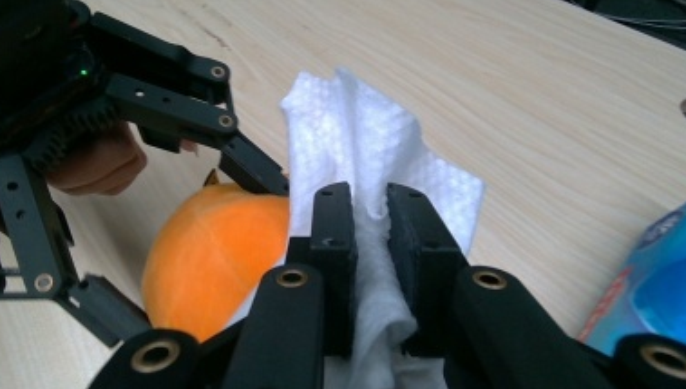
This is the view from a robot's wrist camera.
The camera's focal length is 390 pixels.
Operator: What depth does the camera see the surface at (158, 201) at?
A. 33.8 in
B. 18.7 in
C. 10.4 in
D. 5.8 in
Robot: C.
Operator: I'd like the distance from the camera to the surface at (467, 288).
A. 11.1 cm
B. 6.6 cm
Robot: B.
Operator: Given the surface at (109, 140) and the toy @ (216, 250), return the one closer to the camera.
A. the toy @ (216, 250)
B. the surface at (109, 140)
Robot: A.
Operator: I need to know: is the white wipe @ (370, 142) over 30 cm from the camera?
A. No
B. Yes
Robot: A.
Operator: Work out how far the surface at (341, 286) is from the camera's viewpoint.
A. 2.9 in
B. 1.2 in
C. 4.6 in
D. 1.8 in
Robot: A.
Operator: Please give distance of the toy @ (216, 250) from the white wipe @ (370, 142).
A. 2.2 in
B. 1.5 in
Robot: A.
